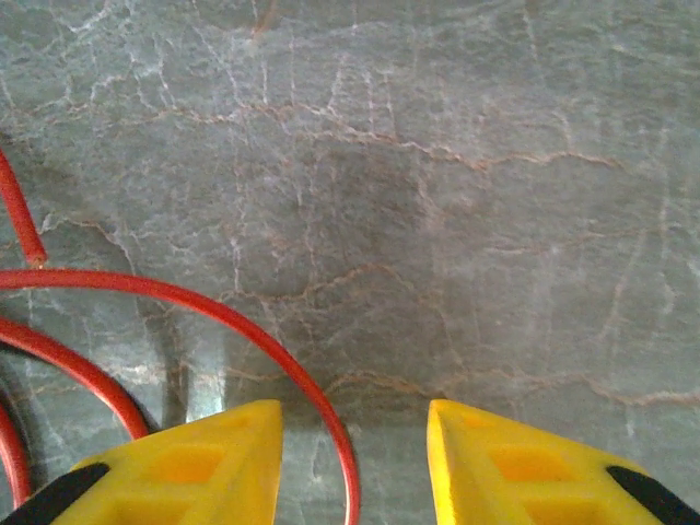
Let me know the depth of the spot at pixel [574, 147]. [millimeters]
Roughly 91 mm.
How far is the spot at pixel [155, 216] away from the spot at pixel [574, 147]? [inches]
They're about 3.6 in apart.
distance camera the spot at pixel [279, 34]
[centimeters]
The spot at pixel [279, 34] sits about 8.8 cm away.
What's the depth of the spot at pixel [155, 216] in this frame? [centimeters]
About 9.5 cm.
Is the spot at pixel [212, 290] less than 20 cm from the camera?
Yes
